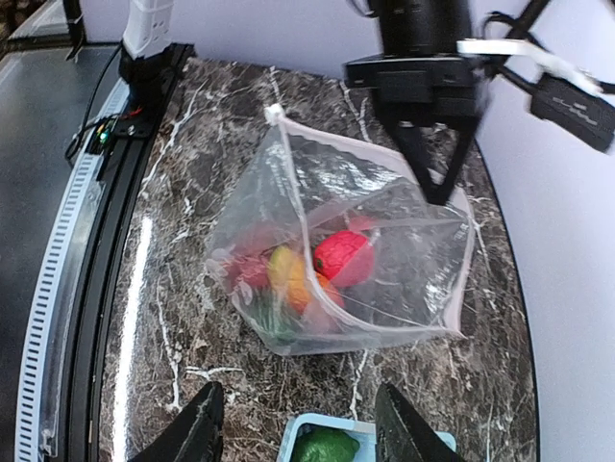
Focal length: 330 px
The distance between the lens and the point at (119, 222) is 439mm.
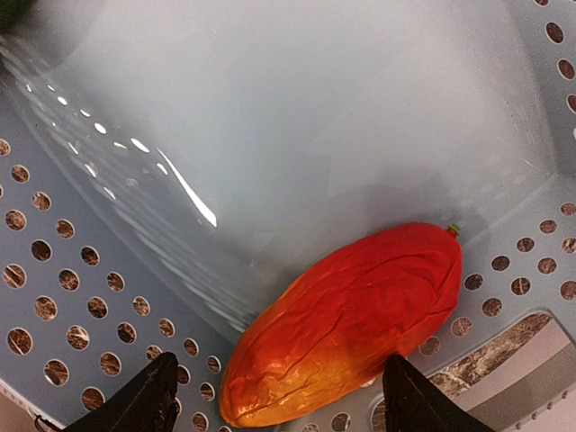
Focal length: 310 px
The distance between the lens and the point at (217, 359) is 135mm.
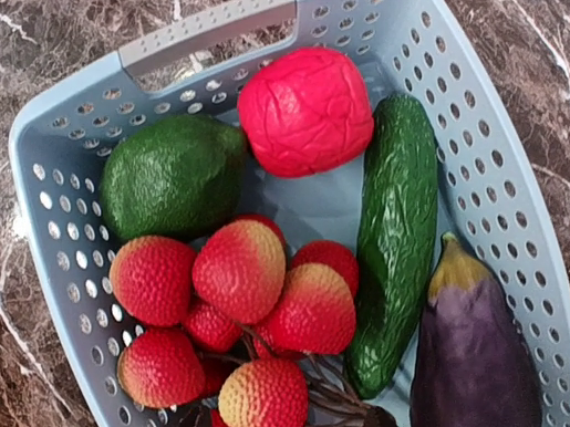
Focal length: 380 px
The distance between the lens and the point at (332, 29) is 174mm.
